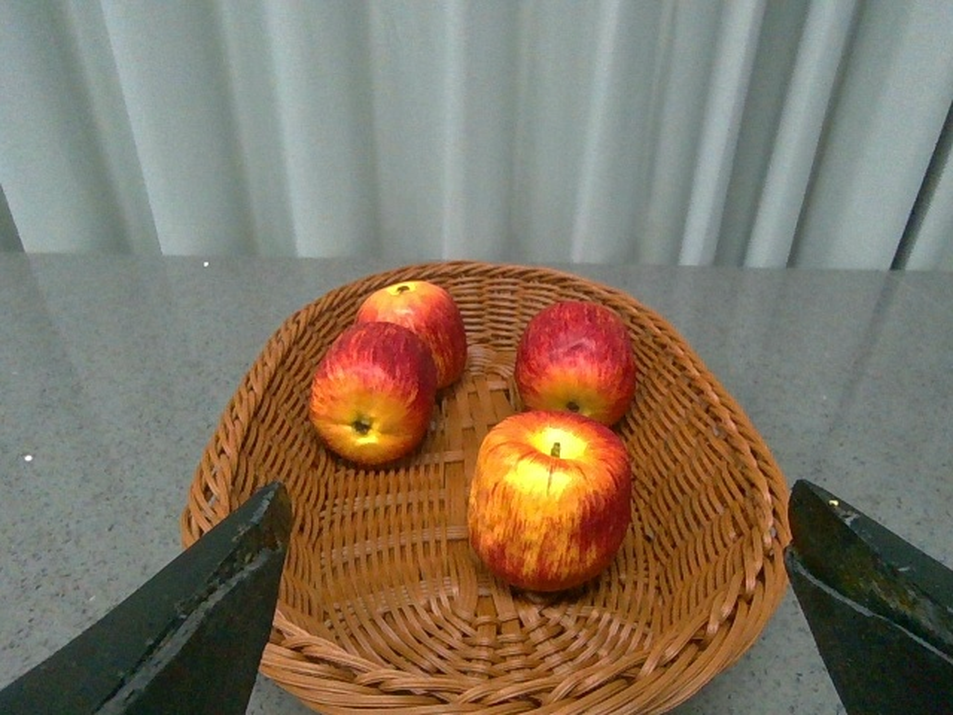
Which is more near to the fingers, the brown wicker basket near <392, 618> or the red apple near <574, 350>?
brown wicker basket
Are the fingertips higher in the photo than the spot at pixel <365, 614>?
yes
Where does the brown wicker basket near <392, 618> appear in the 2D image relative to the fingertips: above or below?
below
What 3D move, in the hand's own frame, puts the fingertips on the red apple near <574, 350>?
right 4.4 cm, then down 8.2 cm, then forward 20.2 cm
